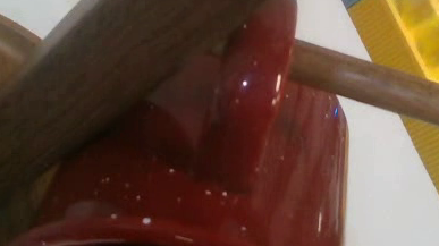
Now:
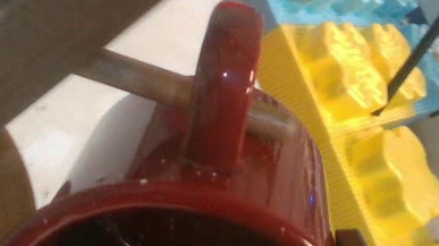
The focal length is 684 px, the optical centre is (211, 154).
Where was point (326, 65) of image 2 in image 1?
[432, 27]
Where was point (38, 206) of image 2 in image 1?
hidden
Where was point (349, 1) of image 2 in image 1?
out of view
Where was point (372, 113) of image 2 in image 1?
out of view
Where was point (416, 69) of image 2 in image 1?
out of view
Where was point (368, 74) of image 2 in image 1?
out of view
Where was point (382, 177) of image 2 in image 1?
out of view
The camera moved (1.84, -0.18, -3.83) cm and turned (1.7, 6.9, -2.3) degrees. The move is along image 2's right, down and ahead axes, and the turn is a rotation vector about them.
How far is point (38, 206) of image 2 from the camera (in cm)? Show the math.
In image 1: hidden, so can't triangulate
Depth ≈ 34.6 cm
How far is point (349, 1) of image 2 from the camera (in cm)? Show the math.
In image 1: out of view, so can't triangulate
Depth ≈ 103.3 cm
